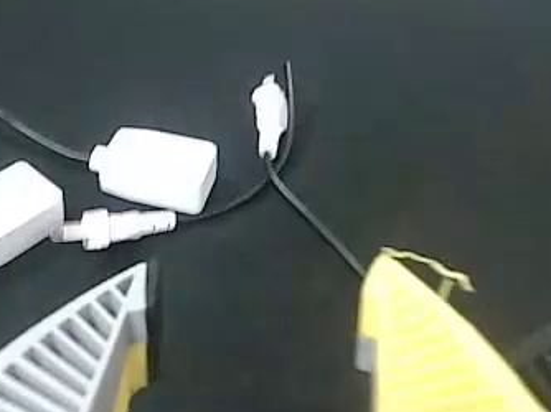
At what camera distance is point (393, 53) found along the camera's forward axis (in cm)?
45.0

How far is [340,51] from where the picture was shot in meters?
0.444

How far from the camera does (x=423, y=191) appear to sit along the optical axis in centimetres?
37.0

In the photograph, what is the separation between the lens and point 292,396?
28.3 centimetres

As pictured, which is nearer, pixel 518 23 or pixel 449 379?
pixel 449 379

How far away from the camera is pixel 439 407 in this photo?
9.6cm

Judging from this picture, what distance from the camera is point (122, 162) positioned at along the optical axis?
330 millimetres

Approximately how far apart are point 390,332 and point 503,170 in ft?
0.980

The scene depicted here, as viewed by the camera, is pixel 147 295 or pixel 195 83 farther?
pixel 195 83

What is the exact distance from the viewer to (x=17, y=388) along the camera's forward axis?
0.092 metres

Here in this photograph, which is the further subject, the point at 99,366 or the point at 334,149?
the point at 334,149

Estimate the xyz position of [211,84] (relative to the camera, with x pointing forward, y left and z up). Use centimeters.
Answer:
(40.4, 3.4, 6.6)

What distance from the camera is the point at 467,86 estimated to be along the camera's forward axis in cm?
43.7

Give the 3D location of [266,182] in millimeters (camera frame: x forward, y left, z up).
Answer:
(355, 4, 11)

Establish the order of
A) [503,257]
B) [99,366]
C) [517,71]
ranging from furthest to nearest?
[517,71] → [503,257] → [99,366]

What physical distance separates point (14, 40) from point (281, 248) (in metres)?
0.200

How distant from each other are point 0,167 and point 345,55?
210 mm

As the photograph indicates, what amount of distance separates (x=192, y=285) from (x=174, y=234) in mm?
28

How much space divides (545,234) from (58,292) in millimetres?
221

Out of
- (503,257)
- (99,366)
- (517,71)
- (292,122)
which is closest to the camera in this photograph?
(99,366)

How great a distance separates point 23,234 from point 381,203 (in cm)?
16.4

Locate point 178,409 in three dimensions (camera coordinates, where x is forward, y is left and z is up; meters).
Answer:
(0.272, 0.035, -0.072)

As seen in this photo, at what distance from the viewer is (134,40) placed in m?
0.422
